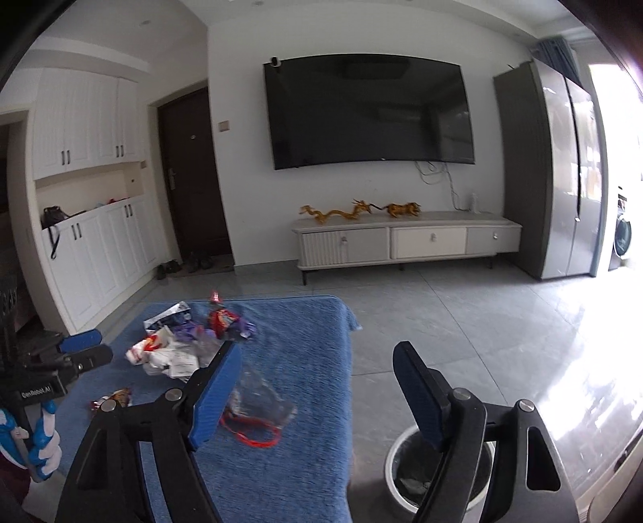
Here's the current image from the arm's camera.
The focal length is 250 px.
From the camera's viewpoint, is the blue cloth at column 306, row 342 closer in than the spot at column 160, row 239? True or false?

True

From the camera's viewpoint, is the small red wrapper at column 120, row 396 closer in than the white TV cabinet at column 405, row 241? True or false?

True

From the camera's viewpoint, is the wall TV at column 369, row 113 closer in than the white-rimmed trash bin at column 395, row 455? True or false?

False

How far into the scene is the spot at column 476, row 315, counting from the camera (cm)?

~117.6 cm

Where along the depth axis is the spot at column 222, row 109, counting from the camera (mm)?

~1481 mm

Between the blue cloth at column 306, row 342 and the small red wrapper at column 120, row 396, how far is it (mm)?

~398 mm

